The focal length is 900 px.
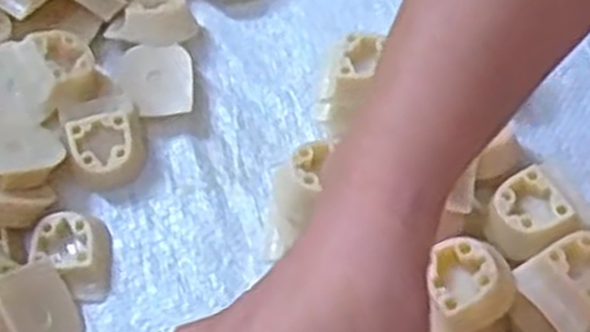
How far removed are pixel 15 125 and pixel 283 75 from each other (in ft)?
0.470

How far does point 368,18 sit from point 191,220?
158mm

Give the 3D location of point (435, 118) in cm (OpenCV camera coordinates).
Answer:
(4.3, -1.5, 28.0)

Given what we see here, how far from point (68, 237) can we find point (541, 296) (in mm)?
220

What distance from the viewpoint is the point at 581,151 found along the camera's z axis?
45.6cm

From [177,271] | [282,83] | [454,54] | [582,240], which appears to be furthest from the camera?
[282,83]

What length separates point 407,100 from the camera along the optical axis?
0.282 metres

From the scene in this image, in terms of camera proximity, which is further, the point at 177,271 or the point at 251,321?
the point at 177,271

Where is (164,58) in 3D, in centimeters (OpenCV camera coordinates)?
(-7.0, -5.7, 48.2)

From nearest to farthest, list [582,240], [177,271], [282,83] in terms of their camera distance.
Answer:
[582,240]
[177,271]
[282,83]

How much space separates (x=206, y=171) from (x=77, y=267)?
81mm

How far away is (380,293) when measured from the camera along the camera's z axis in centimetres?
27.7

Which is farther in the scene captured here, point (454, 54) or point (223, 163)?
point (223, 163)

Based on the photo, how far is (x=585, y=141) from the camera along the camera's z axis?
459 millimetres

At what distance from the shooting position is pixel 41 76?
1.468 ft

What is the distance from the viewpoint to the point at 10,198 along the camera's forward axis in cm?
42.6

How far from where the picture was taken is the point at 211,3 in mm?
522

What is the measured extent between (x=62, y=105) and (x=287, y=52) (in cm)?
12.6

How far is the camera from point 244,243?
1.428ft

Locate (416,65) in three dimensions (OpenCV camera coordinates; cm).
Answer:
(3.8, -3.1, 28.3)

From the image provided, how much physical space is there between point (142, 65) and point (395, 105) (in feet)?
0.756

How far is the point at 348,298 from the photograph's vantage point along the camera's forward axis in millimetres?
277
